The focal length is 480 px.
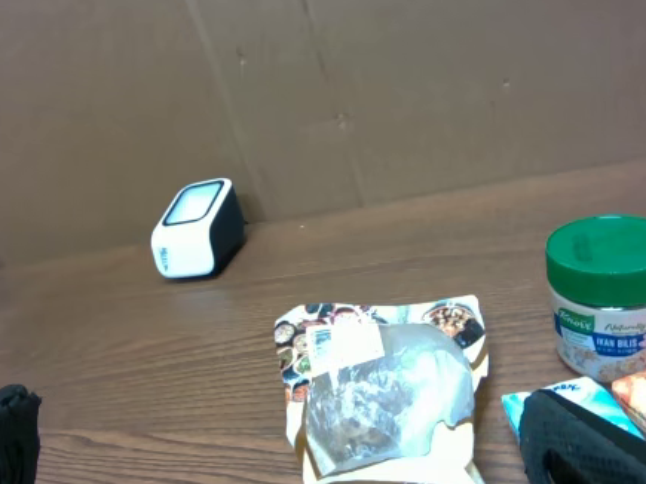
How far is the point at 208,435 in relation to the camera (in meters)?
0.359

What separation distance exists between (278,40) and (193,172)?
235mm

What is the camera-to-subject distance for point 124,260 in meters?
0.737

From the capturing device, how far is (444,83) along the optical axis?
54.8cm

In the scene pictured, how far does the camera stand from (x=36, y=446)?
92 mm

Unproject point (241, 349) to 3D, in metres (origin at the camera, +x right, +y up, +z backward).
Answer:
(-0.076, -0.099, -0.443)

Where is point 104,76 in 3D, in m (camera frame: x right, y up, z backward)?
(-0.310, 0.235, -0.659)

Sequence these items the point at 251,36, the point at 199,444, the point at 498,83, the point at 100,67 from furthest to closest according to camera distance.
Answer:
the point at 100,67
the point at 251,36
the point at 498,83
the point at 199,444

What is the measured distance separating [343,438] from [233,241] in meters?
0.386

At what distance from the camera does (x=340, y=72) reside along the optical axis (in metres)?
0.570

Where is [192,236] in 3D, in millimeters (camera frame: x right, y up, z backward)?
(-158, 6, -572)

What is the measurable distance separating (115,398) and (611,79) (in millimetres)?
580

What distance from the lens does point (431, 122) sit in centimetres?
57.5

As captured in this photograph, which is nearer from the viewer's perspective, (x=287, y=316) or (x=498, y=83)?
(x=287, y=316)

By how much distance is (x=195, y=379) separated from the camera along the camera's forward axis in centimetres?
42.3

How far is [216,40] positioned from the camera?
590mm

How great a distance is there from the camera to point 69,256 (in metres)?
0.858

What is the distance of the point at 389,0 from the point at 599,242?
14.08 inches

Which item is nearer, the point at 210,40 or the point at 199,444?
the point at 199,444

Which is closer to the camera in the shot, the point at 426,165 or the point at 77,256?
the point at 426,165

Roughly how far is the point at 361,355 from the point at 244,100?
0.425 m

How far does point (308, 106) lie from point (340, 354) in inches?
14.91

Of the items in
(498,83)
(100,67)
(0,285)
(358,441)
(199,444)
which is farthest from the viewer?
(0,285)
